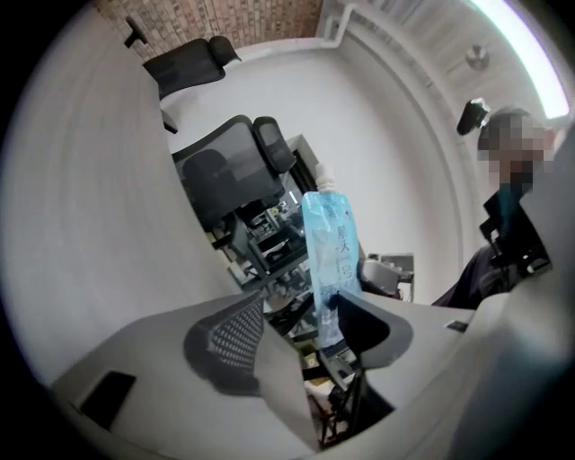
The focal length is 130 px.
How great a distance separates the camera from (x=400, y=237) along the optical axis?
122.5cm

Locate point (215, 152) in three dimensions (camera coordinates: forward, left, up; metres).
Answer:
(0.605, 0.442, 0.390)

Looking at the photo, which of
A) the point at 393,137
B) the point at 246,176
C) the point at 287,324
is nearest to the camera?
the point at 287,324

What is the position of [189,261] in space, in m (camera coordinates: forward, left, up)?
(0.134, 0.131, -0.044)

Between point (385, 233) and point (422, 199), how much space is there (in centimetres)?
73.2

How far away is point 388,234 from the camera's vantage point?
1.195m

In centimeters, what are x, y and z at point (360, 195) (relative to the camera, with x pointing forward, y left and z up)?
(112.1, -55.2, 26.3)

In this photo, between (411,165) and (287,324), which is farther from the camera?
(411,165)

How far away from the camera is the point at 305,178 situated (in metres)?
1.241

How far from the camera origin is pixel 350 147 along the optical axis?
107.5cm

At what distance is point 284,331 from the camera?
1.868 ft

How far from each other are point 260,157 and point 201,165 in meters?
0.324

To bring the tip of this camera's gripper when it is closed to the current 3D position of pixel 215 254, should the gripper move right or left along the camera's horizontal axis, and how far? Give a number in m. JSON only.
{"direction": "left", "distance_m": 0.144}

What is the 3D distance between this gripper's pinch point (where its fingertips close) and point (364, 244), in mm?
1204

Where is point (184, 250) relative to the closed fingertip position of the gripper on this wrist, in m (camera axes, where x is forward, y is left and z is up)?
(0.026, 0.147, 0.023)

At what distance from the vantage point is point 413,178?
1212 millimetres

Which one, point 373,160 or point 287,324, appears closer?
point 287,324

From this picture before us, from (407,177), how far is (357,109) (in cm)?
89.9

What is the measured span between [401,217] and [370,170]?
0.598 metres

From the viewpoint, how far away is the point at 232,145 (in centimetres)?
64.1

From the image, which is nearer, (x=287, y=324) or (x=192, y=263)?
(x=192, y=263)

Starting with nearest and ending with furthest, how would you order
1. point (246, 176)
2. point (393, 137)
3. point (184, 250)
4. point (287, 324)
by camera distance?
point (184, 250)
point (287, 324)
point (246, 176)
point (393, 137)

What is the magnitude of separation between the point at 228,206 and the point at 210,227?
16.4cm

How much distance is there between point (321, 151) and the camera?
1.033 metres

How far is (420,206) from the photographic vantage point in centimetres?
125.1

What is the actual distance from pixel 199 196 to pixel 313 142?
0.926m

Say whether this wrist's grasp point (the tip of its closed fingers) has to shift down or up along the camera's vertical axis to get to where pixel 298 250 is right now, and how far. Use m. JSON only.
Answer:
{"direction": "down", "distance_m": 0.195}
